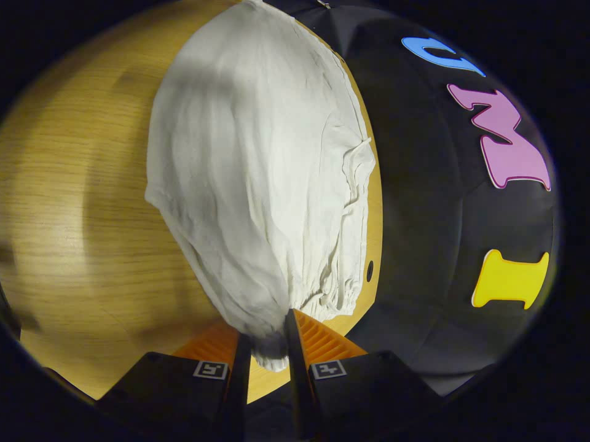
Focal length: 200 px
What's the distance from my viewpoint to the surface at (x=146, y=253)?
7.0 centimetres
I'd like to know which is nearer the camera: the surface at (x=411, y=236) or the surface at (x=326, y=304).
the surface at (x=326, y=304)
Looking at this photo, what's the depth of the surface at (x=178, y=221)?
7.8 centimetres
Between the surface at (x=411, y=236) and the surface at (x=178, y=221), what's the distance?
50.5 centimetres
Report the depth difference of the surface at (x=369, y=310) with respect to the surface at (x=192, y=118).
41.0 centimetres
